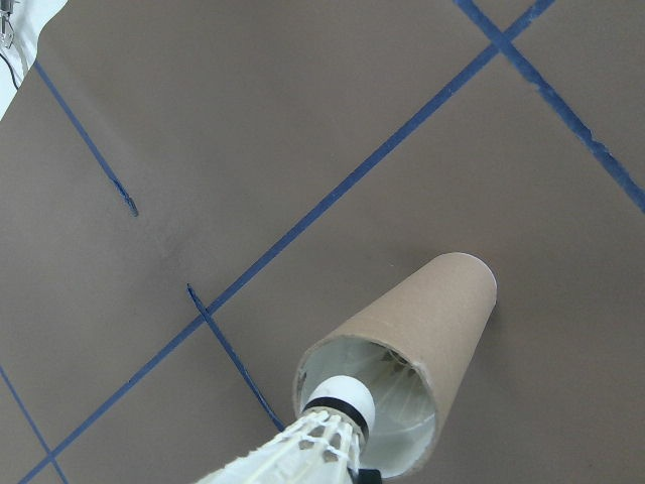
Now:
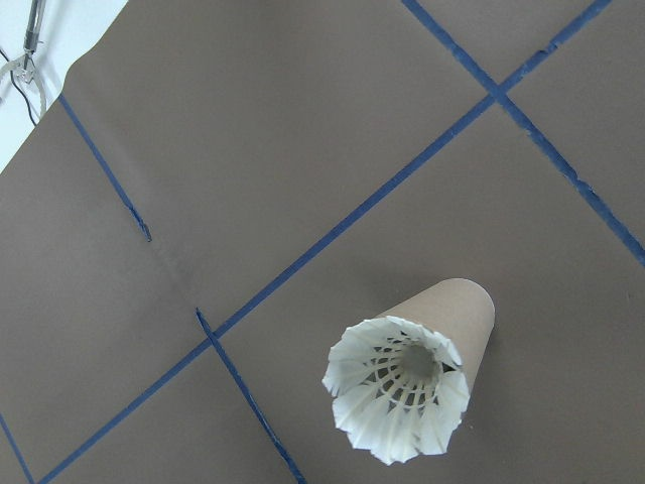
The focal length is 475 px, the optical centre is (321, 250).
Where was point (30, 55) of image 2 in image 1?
[7, 18]
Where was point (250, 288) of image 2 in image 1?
[240, 264]
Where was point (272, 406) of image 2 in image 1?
[268, 383]
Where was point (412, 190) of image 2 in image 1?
[407, 155]
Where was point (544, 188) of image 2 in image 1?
[554, 150]
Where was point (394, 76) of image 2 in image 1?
[385, 25]
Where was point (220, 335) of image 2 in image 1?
[212, 311]
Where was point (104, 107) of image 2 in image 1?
[80, 72]
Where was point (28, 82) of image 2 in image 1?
[8, 46]
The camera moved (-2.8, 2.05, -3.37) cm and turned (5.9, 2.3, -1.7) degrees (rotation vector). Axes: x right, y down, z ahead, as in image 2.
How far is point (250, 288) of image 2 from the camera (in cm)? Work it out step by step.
In image 1: (240, 264)
Lens distortion: small
Without the rotation = (240, 264) rotated by (-5.9, -2.3, 1.7) degrees = (218, 311)
Parallax in x = 218 - 250 = -32 px
Pixels from centre = 218 - 321 = -103 px
Depth = (focal length * move right - pixels from centre * move ahead) / parallax = (475 * (-2.8) - (-103) * (-3.37)) / (-32) = (-1330 - 347.11) / (-32) = -1677.11 / (-32) = 52.4 cm
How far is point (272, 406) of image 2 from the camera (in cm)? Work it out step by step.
In image 1: (268, 383)
Lens distortion: small
Without the rotation = (268, 383) rotated by (-5.9, -2.3, 1.7) degrees = (242, 436)
Parallax in x = 242 - 272 = -30 px
Pixels from centre = 242 - 321 = -79 px
Depth = (focal length * move right - pixels from centre * move ahead) / parallax = (475 * (-2.8) - (-79) * (-3.37)) / (-30) = (-1330 - 266.23) / (-30) = -1596.23 / (-30) = 53.2 cm
